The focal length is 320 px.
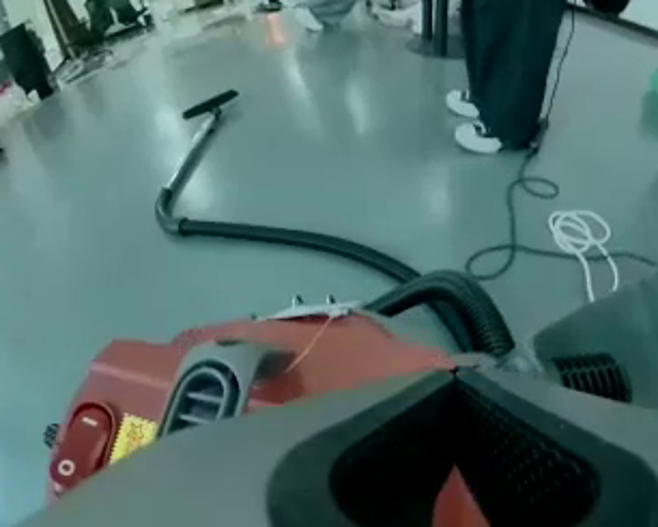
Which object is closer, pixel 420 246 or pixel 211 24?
pixel 420 246

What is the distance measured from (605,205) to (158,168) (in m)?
1.465

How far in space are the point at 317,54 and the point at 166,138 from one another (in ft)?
3.263

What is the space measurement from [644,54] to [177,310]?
10.489 ft

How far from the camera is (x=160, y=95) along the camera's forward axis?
171.7cm

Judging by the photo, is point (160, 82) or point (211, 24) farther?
point (211, 24)

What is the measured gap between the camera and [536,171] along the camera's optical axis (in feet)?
2.600

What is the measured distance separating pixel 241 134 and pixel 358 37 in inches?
51.41

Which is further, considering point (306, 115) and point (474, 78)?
point (306, 115)

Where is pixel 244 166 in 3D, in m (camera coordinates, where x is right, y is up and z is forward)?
(-0.281, 0.300, 1.064)

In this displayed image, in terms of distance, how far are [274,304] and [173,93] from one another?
1575 mm

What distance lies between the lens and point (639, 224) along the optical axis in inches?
23.13

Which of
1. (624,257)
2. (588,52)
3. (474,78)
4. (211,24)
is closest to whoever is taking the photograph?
(624,257)

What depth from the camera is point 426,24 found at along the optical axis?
1.663m

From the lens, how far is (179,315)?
746 mm

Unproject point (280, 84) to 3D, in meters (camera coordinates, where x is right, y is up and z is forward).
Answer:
(-0.276, 0.838, 1.491)

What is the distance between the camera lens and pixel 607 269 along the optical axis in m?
0.548

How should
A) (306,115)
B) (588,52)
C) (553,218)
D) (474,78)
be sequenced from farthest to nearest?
1. (588,52)
2. (306,115)
3. (474,78)
4. (553,218)

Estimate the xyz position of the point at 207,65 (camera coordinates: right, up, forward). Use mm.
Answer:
(-851, 1200, 1937)

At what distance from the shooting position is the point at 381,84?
4.318 feet

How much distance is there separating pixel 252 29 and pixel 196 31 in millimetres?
811

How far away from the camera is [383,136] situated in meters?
1.039

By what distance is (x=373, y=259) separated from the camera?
701 millimetres
